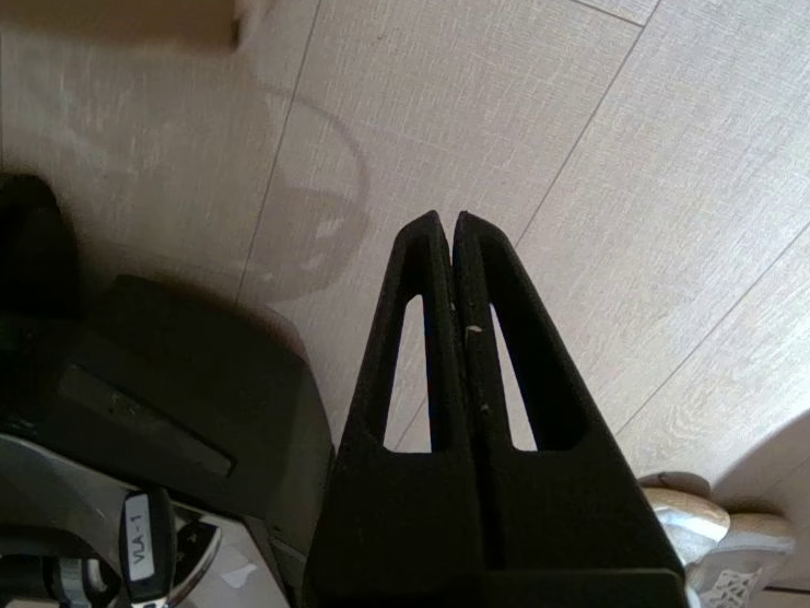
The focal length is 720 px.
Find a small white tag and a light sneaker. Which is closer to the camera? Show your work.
Small white tag: at (138, 504), depth ≈ 37.0 cm
Light sneaker: at (735, 570), depth ≈ 76.4 cm
Depths: 37.0 < 76.4
Closer: small white tag
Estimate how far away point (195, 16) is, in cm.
44.4
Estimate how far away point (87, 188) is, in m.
0.551
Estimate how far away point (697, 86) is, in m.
0.474
